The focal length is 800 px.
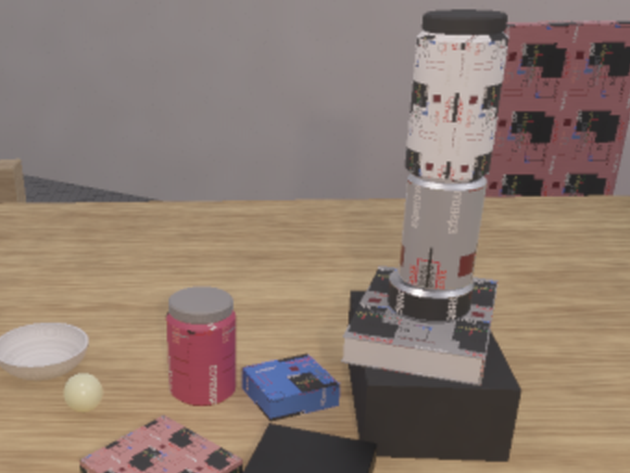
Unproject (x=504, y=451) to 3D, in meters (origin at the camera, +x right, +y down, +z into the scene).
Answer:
(0.184, 0.212, 0.800)

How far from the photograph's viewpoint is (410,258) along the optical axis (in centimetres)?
82.2

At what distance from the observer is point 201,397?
85.6cm

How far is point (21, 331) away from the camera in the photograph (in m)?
0.948

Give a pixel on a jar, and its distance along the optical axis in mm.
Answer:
(201,345), 834 mm

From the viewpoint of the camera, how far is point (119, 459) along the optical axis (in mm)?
720

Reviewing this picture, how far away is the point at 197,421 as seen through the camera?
2.749ft

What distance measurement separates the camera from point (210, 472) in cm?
71.1

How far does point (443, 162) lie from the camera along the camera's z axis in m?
0.777

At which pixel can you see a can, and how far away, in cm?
(440, 234), 79.8 cm

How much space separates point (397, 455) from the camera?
0.798 metres

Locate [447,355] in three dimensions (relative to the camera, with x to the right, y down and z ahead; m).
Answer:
(0.124, 0.114, 0.778)
